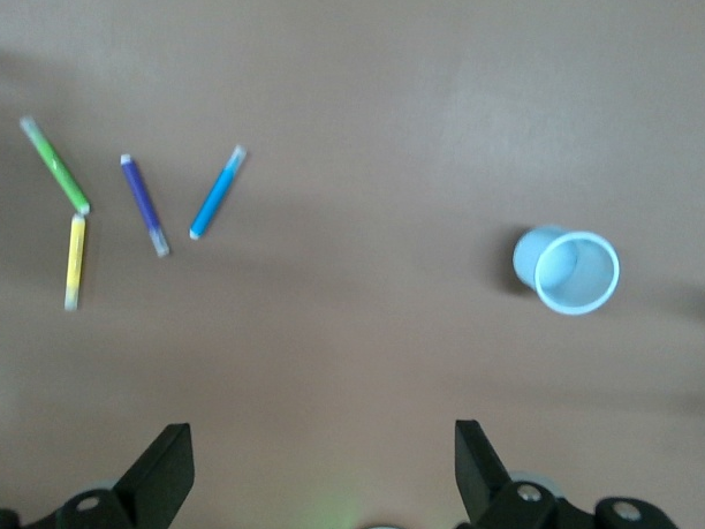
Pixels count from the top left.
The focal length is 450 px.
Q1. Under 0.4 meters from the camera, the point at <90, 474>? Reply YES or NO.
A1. NO

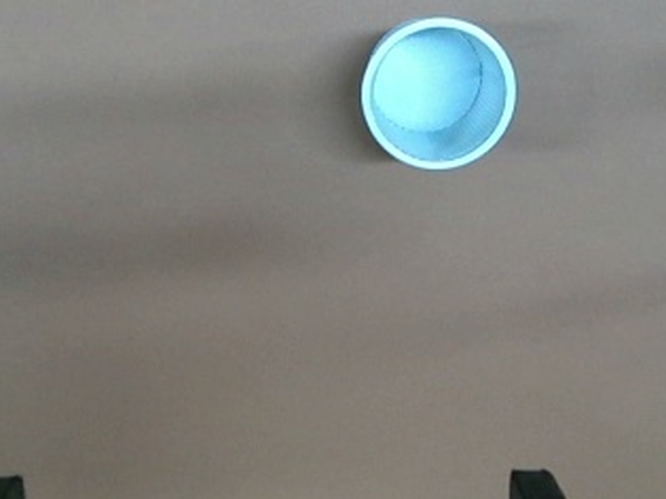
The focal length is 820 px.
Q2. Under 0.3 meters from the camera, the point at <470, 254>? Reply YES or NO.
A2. NO

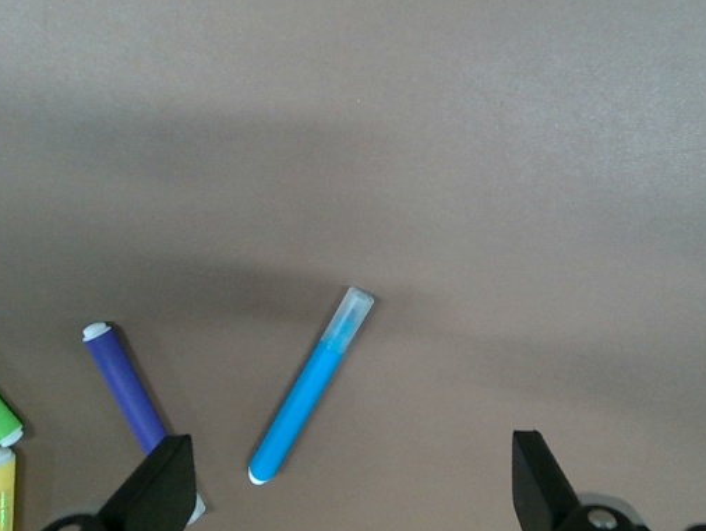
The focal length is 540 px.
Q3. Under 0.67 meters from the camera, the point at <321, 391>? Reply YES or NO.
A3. YES

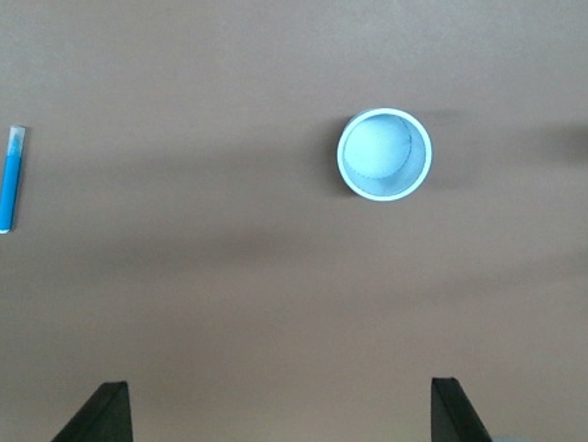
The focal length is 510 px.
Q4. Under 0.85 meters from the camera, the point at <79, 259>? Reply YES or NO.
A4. YES

